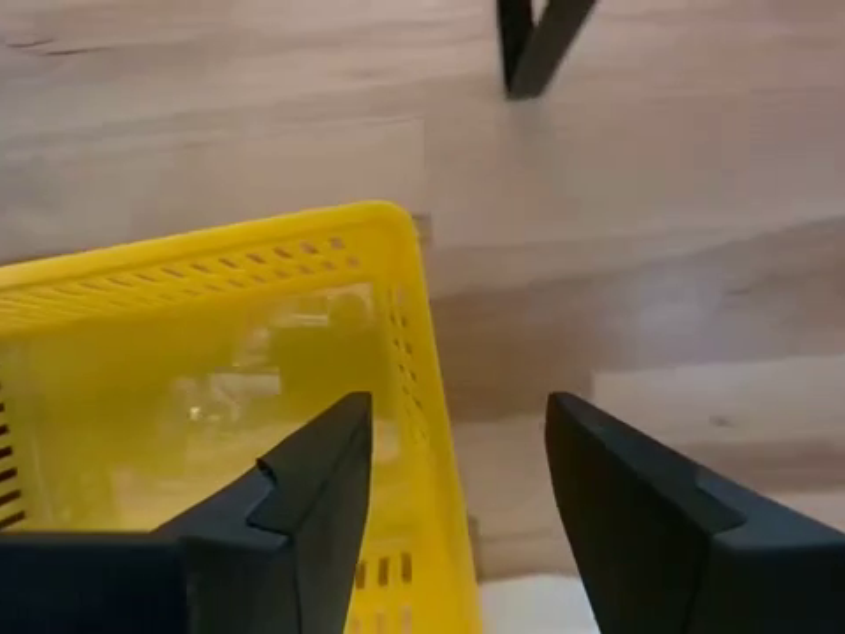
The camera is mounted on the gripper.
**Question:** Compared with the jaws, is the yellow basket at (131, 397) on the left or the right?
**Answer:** Hmm, left.

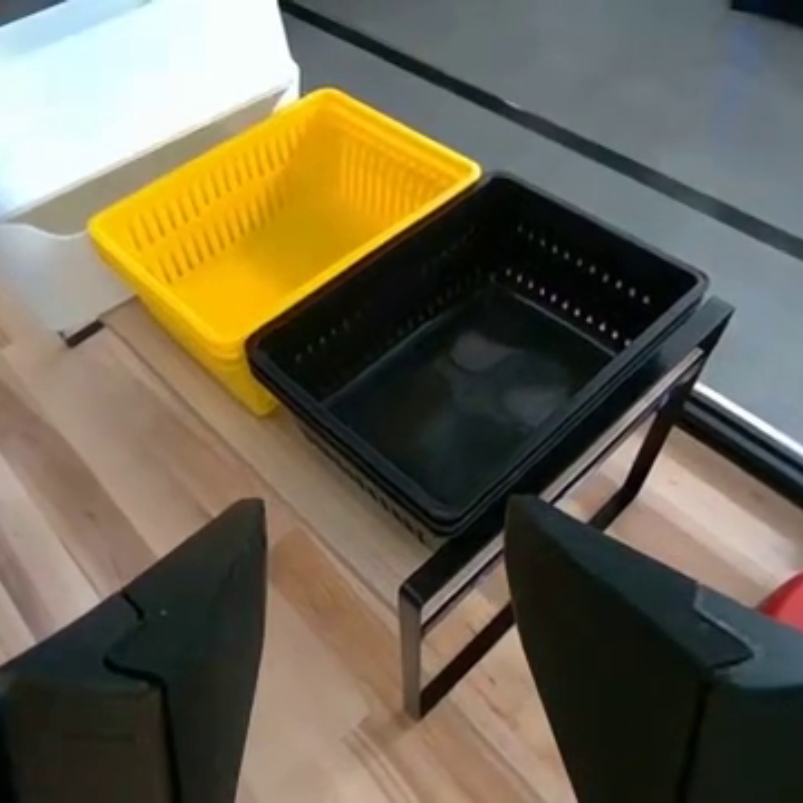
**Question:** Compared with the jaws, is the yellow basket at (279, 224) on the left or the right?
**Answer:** Hmm, left.

